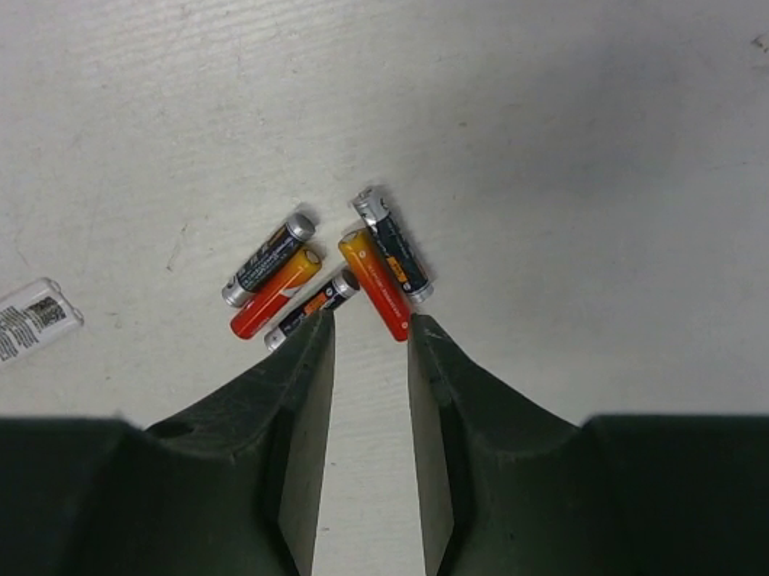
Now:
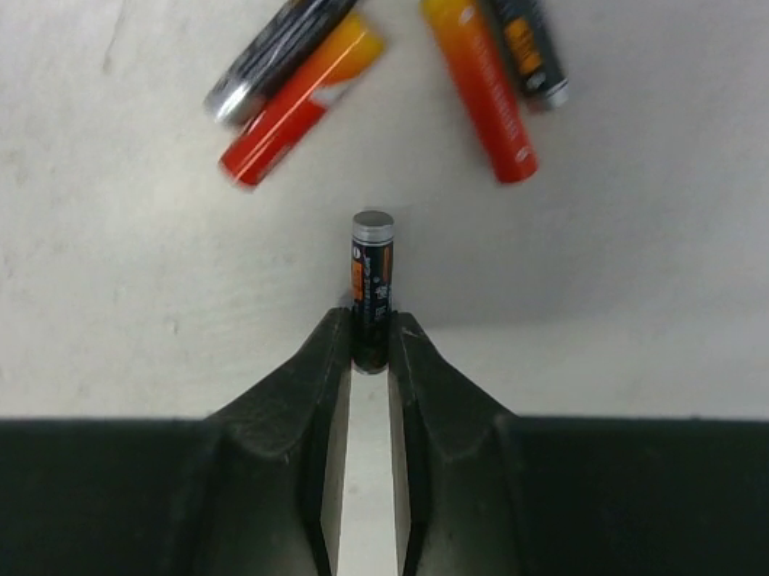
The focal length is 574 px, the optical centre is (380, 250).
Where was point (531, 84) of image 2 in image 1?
[405, 287]
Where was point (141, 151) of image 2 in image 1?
[186, 313]
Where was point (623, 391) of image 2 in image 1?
hidden
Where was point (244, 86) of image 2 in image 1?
[242, 286]
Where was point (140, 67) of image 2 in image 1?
[186, 270]
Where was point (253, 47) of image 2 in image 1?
[247, 265]
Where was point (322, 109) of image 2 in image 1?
[287, 299]
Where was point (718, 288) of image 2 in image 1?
[558, 404]
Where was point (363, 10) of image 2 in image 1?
[309, 245]
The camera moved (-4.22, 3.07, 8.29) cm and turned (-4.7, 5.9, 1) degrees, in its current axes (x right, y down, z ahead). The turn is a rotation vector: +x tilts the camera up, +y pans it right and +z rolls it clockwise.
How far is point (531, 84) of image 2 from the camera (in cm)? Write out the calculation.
In image 1: (405, 287)
Lens distortion: small
Corrected for the turn = (405, 287) rotated by (4.7, -5.9, -1) degrees = (346, 240)
Parallax in x = 346 − 531 = -185 px
Pixels from centre = 346 − 380 = -34 px
Depth = (focal length × move right − pixels from centre × move ahead) ÷ parallax = (574 × (-4.22) − (-34) × 8.29) ÷ (-185) = (-2422.28 − (-281.86)) ÷ (-185) = -2140.42 ÷ (-185) = 11.6 cm
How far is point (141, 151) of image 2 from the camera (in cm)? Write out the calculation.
In image 1: (186, 313)
Lens distortion: small
Corrected for the turn = (186, 313) rotated by (4.7, -5.9, -1) degrees = (120, 271)
Parallax in y = 271 − 151 = 120 px
Pixels from centre = 271 − 250 = 21 px
Depth = (focal length × move down − pixels from centre × move ahead) ÷ parallax = (574 × 3.07 − 21 × 8.29) ÷ 120 = (1762.18 − 174.09) ÷ 120 = 1588.09 ÷ 120 = 13.2 cm
